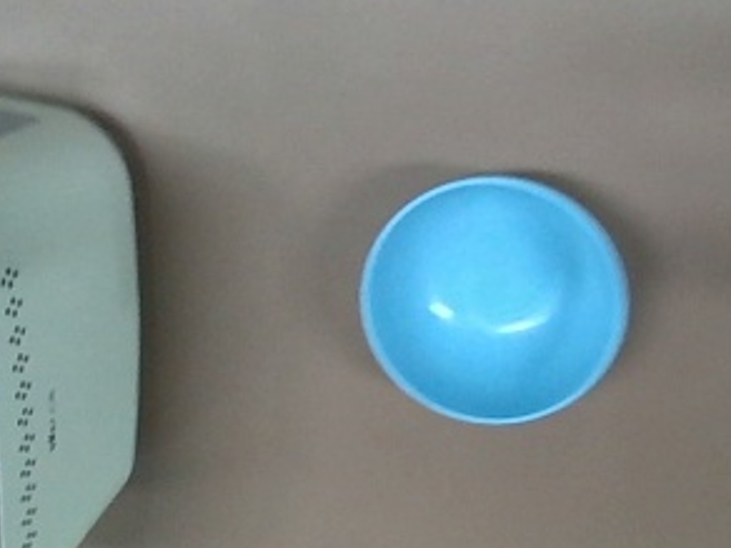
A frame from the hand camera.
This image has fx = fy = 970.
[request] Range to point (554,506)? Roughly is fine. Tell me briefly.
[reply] Depth: 59 cm.
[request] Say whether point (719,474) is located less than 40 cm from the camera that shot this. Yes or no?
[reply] no
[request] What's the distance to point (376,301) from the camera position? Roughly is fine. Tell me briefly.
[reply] Depth: 52 cm.
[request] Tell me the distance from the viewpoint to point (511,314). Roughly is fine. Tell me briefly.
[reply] 54 cm, roughly.
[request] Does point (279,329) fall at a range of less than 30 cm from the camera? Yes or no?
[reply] no
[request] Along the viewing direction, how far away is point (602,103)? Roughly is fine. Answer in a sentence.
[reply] Its depth is about 50 cm.
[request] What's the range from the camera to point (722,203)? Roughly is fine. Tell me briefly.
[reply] Around 51 cm.
